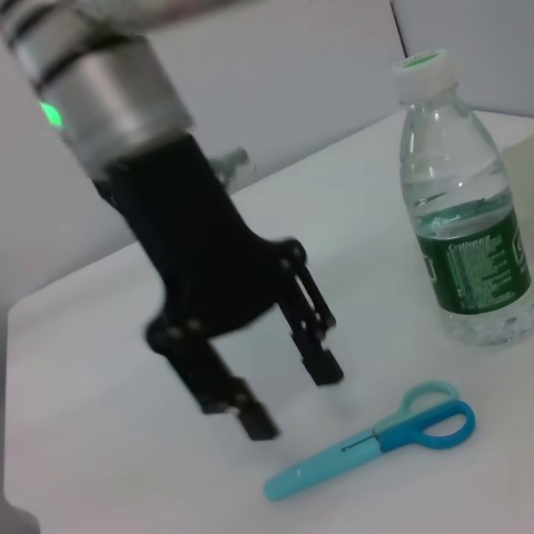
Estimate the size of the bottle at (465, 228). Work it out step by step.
Actual size ≈ 18.0 cm
Opposite edges: (423, 52), (493, 344)
Apparent size = √((493 - 423)² + (344 - 52)²) = 300 px
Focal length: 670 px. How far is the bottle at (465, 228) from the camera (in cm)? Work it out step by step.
Distance = focal length × actual size / apparent size = 670 × 18.0 / 300 = 40.2 cm
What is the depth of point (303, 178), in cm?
84.3
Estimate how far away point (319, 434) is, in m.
0.409
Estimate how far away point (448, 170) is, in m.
0.373
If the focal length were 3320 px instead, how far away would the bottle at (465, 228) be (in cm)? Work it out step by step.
Distance = focal length × actual size / apparent size = 3320 × 18.0 / 300 = 199.2 cm
